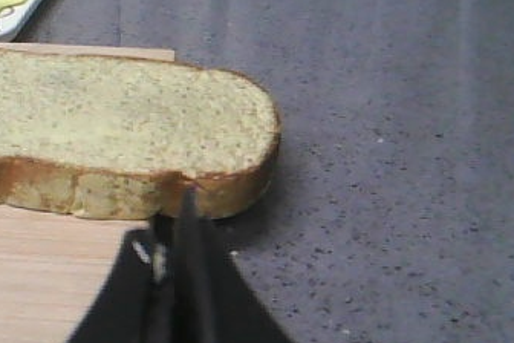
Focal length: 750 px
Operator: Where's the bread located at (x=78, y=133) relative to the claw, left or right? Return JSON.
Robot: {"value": "left"}
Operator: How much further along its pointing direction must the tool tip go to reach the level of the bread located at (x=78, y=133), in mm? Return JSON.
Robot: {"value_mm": 168}
